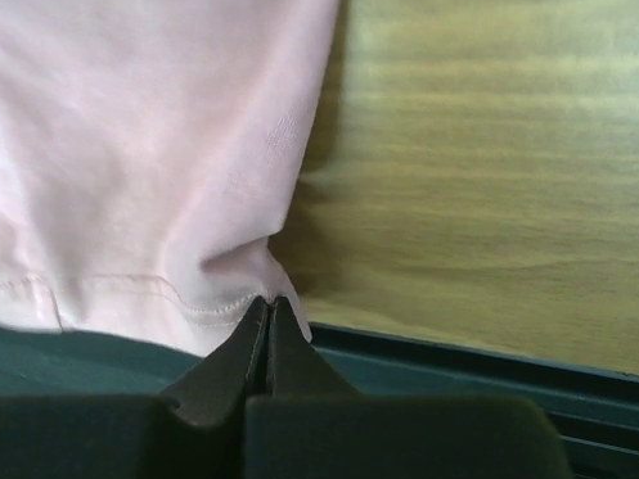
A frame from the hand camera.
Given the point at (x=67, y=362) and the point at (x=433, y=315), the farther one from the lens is the point at (x=67, y=362).
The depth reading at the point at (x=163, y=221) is 17 cm.
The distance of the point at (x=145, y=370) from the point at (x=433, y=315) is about 14 cm.
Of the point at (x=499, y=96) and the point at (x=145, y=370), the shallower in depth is the point at (x=499, y=96).
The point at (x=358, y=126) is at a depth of 14 cm.
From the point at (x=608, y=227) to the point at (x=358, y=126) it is 7 cm.
